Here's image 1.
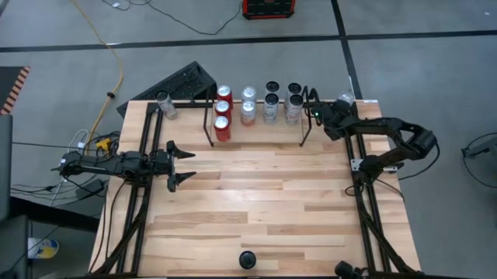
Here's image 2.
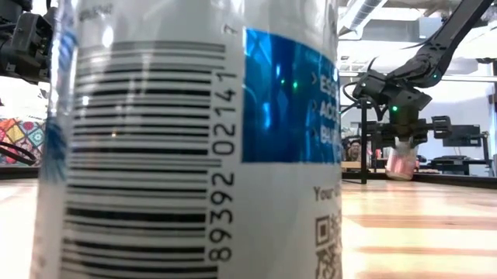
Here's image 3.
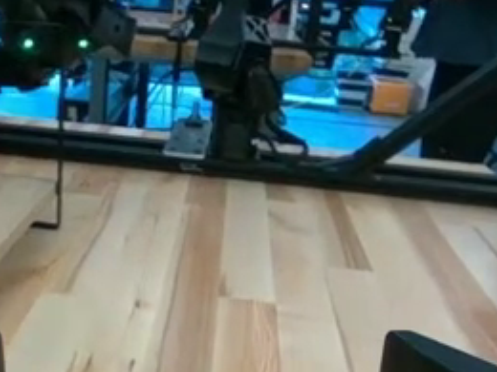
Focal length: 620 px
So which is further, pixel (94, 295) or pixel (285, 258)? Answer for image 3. pixel (285, 258)
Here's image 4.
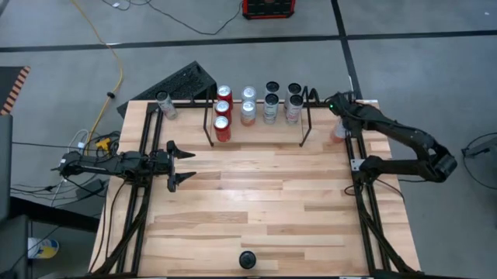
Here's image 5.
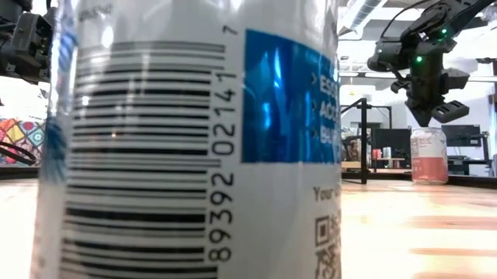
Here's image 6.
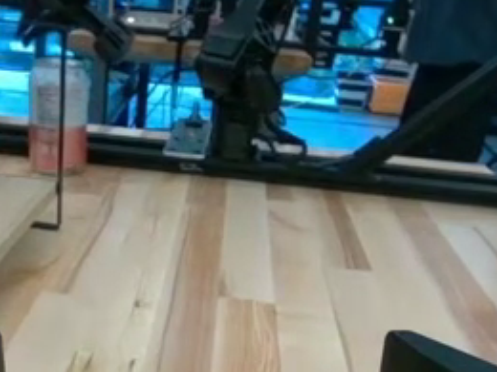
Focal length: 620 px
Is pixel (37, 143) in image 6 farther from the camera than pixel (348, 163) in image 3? No.
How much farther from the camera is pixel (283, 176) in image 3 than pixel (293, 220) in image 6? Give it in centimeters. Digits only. 11.8
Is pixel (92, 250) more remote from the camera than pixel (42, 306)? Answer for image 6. Yes.
